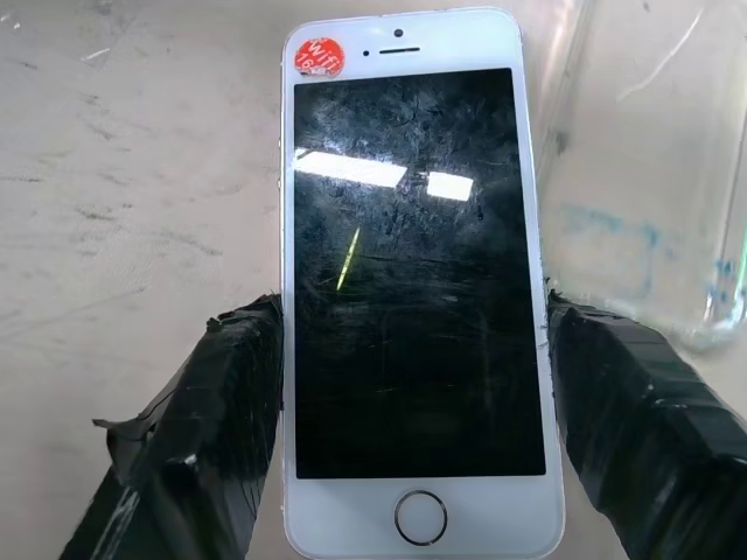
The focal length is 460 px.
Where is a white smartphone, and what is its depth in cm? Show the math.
Position in the image: (424, 449)
Edges: (282, 285), (541, 283)
Apparent span = sqrt((541 - 282)^2 + (285 - 283)^2) = 259 px
Actual span ≈ 5.4 cm
Depth = focal length * actual span / apparent span = 460 * 5.4 / 259 = 9.6 cm
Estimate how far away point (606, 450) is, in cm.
7.1
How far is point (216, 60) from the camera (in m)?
0.119
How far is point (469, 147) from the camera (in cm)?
10.0
